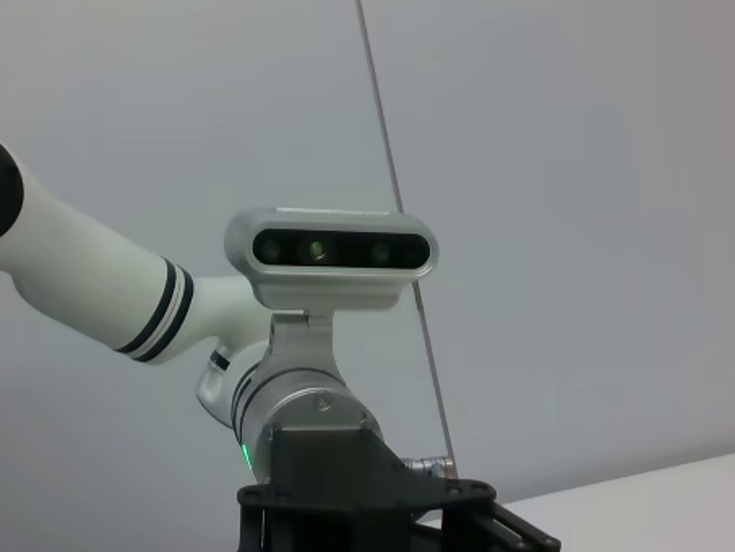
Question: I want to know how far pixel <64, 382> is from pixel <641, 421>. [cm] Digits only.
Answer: 50.0

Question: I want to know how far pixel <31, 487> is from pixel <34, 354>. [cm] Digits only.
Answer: 11.3

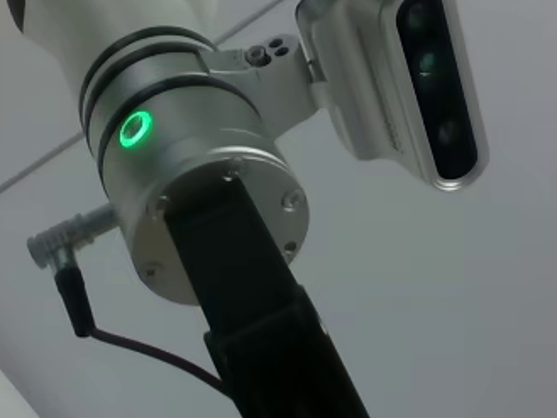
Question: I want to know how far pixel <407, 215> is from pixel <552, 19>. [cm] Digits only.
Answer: 18.0

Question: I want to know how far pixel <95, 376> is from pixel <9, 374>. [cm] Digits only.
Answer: 6.4

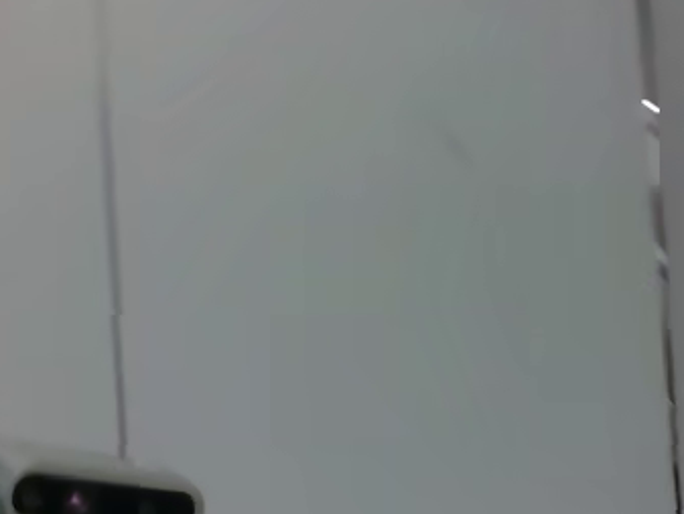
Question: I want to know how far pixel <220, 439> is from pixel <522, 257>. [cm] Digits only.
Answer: 26.7

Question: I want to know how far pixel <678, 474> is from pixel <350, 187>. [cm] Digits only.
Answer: 35.3

